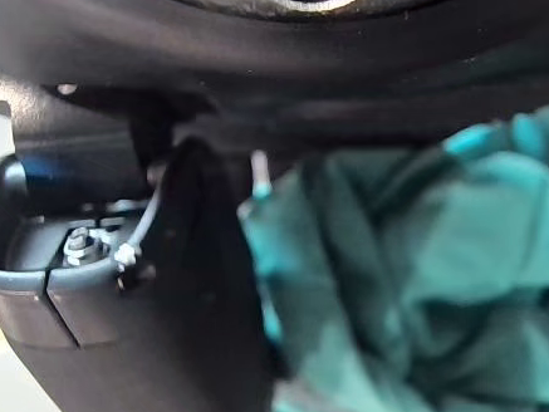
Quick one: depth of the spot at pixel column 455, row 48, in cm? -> About 5.0 centimeters.
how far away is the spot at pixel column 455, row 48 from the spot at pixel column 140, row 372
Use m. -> Looks like 0.066 meters.
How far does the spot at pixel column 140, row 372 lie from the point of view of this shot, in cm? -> The depth is 6.0 centimeters.
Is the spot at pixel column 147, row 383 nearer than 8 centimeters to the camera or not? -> Yes
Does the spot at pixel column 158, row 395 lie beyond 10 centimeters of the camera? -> No
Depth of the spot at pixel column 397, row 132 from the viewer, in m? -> Maybe 0.080 meters.
